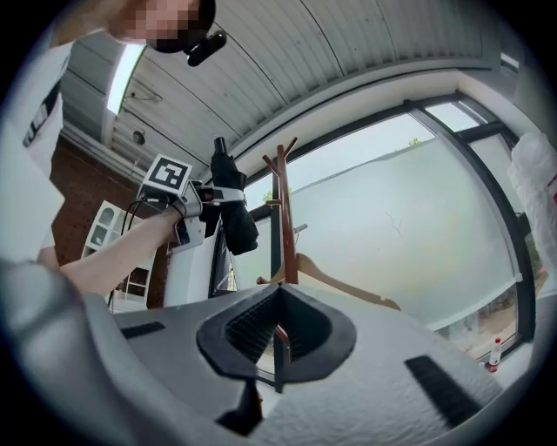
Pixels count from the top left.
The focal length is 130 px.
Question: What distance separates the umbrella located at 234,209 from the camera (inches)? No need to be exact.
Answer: about 10 inches

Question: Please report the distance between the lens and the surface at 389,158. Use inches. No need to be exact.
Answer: about 31 inches

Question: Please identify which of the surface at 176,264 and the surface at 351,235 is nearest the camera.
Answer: the surface at 351,235

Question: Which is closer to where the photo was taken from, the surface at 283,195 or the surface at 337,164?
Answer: the surface at 283,195

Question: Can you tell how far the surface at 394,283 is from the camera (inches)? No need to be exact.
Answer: about 21 inches

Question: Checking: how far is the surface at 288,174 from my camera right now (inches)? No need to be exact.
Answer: about 56 inches

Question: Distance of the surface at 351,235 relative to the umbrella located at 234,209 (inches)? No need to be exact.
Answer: about 31 inches

